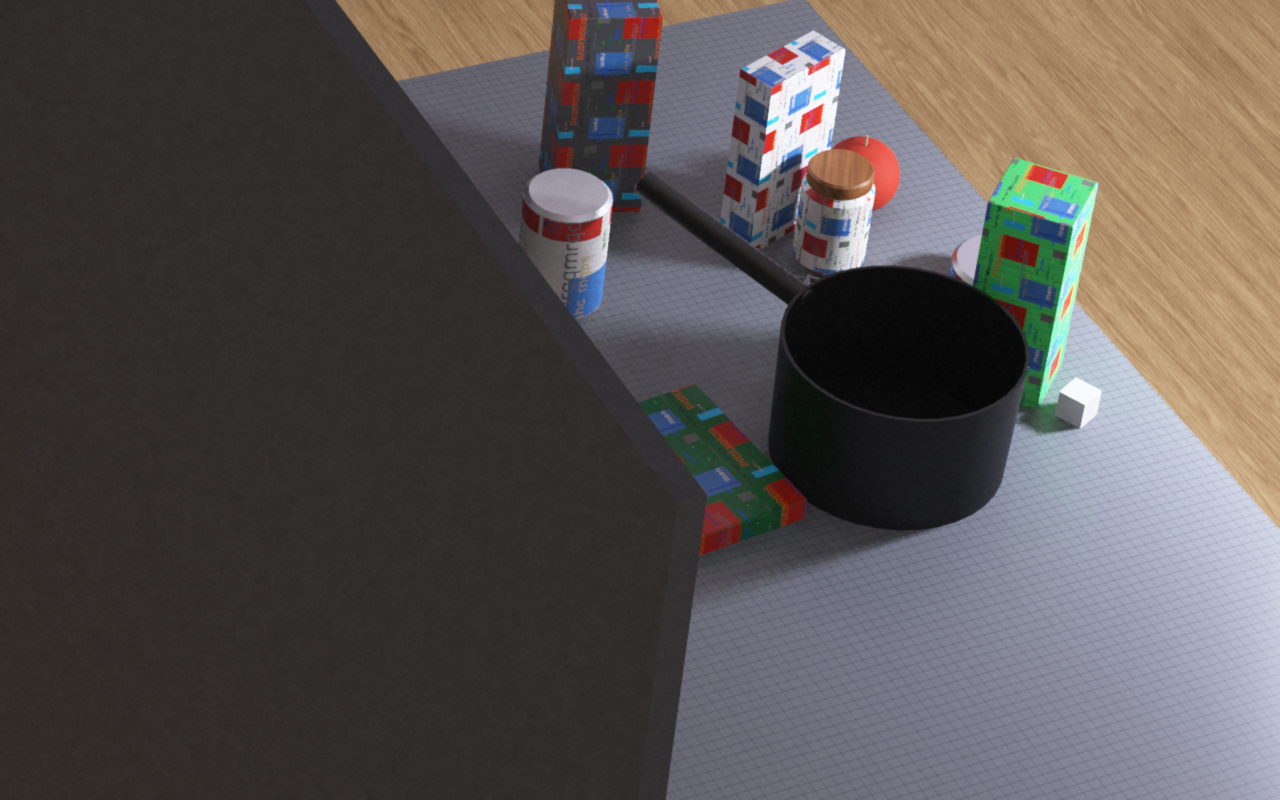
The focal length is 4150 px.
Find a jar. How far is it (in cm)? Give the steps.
Location: (834, 211)
Endpoints: (799, 206), (870, 217)
Apparent size = sqrt((870 - 799)^2 + (217 - 206)^2) = 72 px
Physical size: about 6.1 cm
Distance from the camera = focal length * physical size / apparent size = 4150 * 6.1 / 72 = 351.6 cm
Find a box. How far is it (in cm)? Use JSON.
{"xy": [779, 135], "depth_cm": 350.6}
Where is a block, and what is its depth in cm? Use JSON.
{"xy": [1078, 403], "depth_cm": 341.7}
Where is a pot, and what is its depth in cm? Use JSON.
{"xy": [885, 368], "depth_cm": 344.6}
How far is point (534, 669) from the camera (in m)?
2.704
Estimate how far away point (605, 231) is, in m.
3.436
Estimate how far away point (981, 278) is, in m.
3.385
